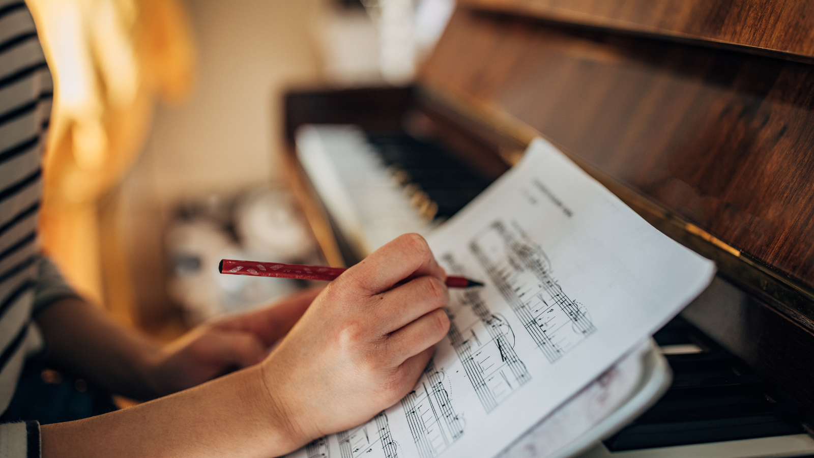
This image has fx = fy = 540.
Where along the depth axis is the point at x=705, y=385, counting from the camera? Answer in centimetres.
=> 25.7
Farther one, the piano keyboard at pixel x=382, y=182 or the black piano key at pixel x=709, y=402?
=> piano keyboard
If I drew a straight line from the point at x=92, y=150 to the black piano key at pixel x=709, y=402, how long would it be? Answer in centimetres.
=> 76.1
From where this photo was taken, how far away is the point at x=92, y=150? Answer in centimetres.
=> 72.9
